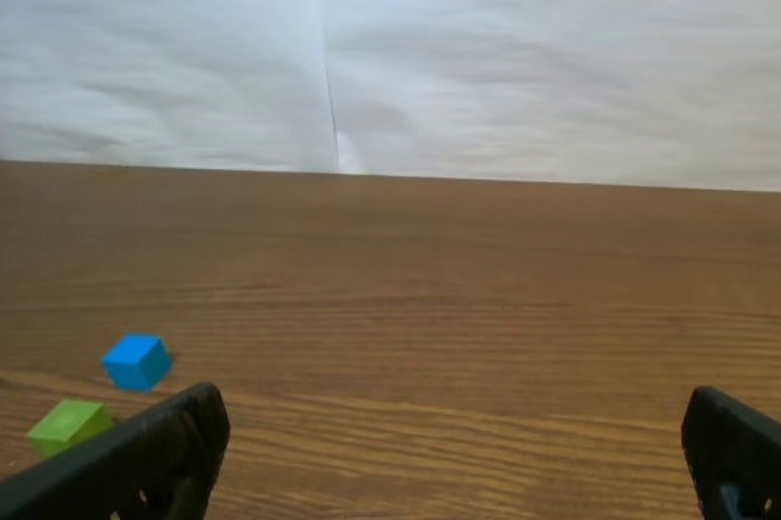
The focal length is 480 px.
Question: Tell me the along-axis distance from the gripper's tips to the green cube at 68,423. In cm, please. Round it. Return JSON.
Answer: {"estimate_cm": 12}

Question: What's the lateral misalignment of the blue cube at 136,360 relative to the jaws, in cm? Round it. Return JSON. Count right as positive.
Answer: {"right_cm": -22}

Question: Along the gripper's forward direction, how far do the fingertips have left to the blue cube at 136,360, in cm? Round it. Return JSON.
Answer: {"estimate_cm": 17}

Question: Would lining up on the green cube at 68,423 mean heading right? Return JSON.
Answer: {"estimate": false}

